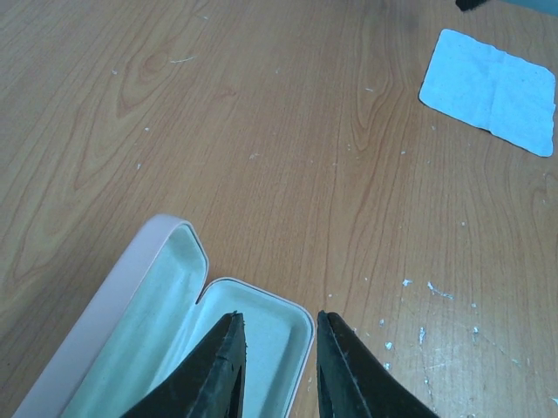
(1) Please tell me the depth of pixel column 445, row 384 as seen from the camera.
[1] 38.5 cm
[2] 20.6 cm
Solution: [2]
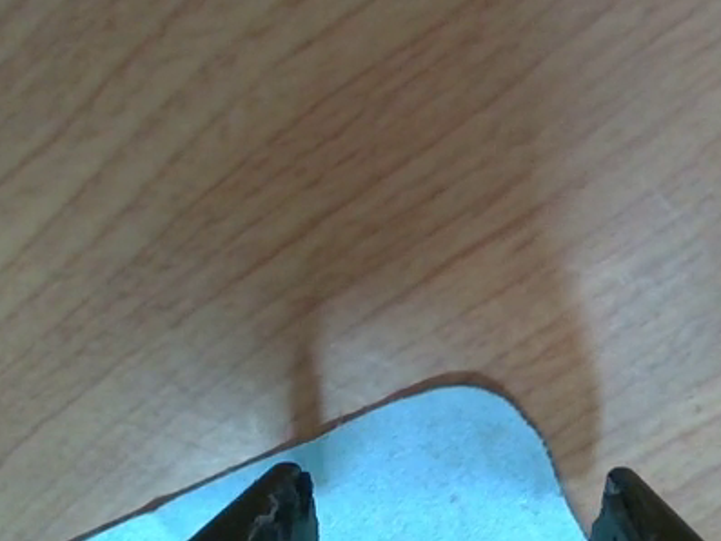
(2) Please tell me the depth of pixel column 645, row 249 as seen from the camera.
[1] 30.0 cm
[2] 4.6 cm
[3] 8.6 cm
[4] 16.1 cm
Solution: [3]
